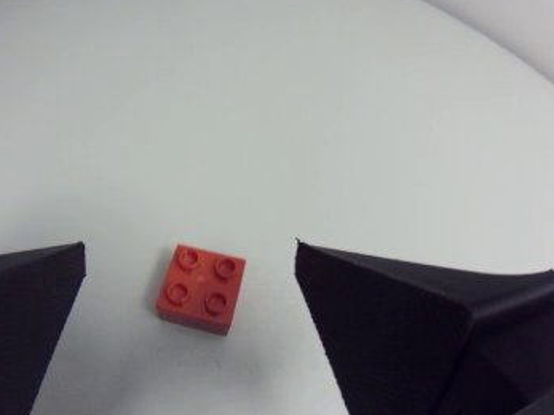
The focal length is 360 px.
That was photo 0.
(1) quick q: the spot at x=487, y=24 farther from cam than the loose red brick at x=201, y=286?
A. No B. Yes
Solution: B. Yes
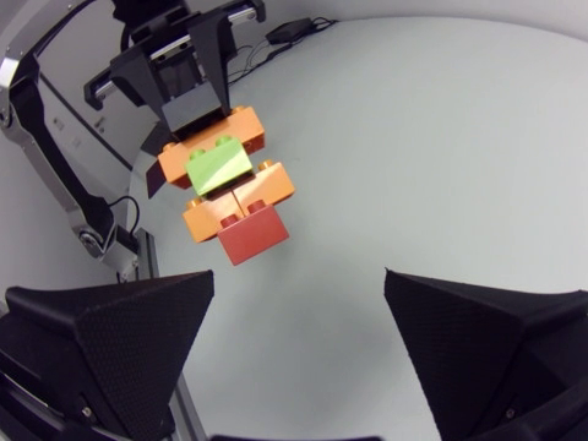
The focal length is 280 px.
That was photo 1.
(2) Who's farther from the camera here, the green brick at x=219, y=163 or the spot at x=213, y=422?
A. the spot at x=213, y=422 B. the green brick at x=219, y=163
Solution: A. the spot at x=213, y=422
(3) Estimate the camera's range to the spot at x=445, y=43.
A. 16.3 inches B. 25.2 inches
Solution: A. 16.3 inches
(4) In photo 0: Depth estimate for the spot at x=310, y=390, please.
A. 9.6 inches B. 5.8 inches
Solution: B. 5.8 inches
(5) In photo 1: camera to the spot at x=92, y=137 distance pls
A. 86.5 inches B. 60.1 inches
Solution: A. 86.5 inches
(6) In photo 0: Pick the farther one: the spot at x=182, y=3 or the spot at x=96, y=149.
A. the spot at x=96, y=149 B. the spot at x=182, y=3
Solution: B. the spot at x=182, y=3
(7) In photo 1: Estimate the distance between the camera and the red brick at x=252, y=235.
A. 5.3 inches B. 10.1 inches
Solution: A. 5.3 inches
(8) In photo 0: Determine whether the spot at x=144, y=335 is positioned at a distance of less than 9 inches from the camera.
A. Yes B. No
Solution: A. Yes
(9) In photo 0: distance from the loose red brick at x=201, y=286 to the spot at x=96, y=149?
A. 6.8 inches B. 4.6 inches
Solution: B. 4.6 inches
